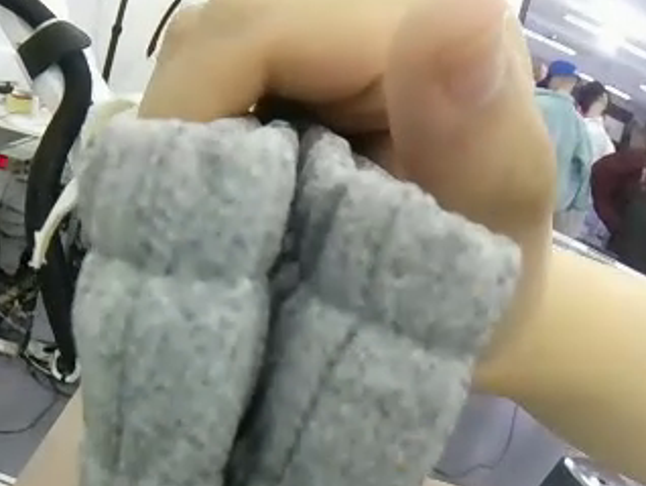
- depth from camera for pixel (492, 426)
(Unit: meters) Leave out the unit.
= 3.221
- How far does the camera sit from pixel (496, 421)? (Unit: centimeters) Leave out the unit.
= 329.2
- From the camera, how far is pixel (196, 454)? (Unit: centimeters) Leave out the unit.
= 7.3
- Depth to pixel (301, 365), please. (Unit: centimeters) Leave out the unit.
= 7.3
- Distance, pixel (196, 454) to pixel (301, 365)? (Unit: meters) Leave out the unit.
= 0.014
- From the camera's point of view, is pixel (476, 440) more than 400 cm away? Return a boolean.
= False
